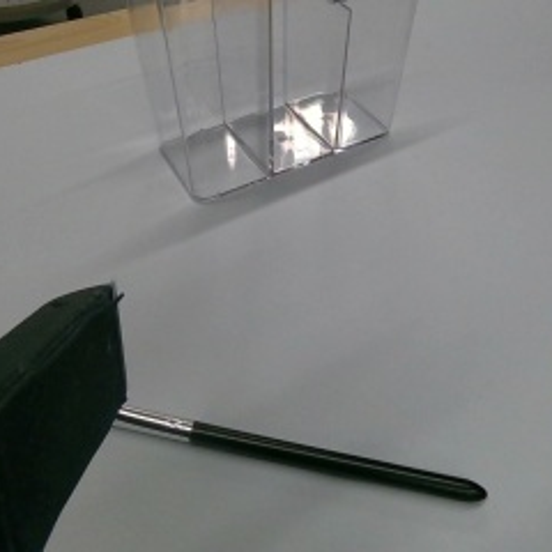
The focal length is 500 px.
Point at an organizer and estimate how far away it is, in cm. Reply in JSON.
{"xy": [272, 72], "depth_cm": 22.3}
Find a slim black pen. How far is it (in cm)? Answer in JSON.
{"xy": [185, 431], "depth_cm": 17.9}
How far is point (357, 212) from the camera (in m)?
0.256
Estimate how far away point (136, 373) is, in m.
0.196
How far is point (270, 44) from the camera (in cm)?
21.2
